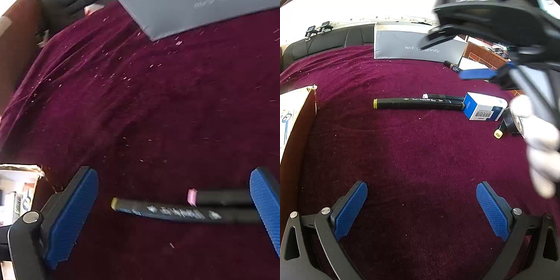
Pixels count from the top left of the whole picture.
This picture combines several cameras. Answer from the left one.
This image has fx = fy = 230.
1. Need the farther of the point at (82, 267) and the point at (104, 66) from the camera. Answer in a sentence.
I'd go with the point at (104, 66).
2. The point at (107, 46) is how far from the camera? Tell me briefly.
39.4 centimeters.
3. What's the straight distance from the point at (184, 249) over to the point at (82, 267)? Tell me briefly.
Around 11.4 centimeters.
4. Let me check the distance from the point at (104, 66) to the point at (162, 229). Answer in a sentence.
They're about 27.3 centimeters apart.
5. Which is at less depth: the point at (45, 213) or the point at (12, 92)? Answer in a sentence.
It's the point at (45, 213).
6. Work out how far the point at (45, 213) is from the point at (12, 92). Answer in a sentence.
I'd say 149.9 centimeters.
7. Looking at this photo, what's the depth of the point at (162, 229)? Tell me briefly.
19.0 centimeters.
